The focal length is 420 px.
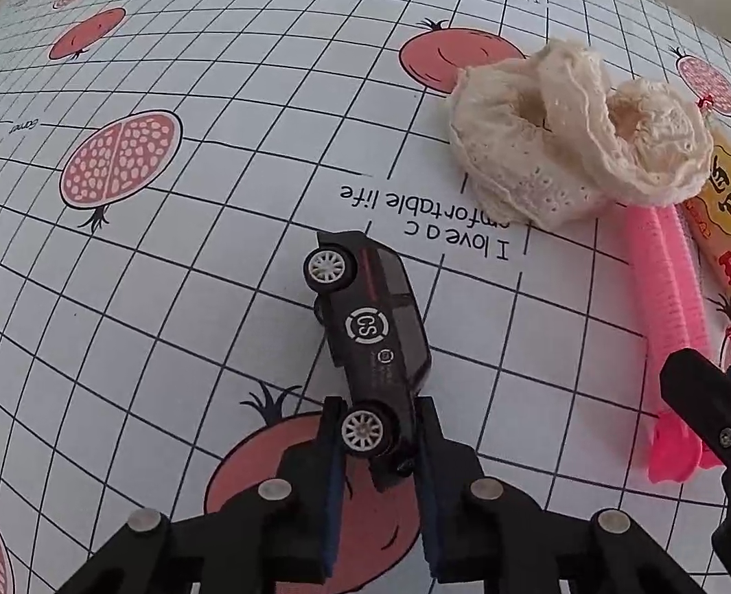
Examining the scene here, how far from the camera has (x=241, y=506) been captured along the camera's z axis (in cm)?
7.0

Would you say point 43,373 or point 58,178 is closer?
point 43,373

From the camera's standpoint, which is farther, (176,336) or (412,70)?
(412,70)

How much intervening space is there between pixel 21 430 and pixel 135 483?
69 millimetres

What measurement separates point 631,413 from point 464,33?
0.220 m

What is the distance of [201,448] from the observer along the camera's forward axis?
0.444 feet

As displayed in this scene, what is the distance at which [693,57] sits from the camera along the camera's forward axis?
0.704 feet

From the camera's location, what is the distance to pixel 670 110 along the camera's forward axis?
0.122 metres

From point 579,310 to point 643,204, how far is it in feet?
0.159

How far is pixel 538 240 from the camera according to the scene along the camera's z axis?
16.0 cm

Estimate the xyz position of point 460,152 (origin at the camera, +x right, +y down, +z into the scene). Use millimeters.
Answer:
(38, -59, 160)

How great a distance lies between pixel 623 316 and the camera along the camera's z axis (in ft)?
0.484

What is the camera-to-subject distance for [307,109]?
0.189m

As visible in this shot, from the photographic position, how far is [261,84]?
19.8cm

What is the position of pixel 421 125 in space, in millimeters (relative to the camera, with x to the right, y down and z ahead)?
(26, -80, 183)

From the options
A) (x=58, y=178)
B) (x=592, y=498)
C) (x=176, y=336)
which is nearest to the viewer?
(x=592, y=498)

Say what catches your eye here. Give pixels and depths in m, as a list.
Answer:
- tablecloth [156,256]: 0.163 m
- black toy car [373,328]: 0.109 m

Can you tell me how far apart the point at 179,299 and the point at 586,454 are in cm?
16.6
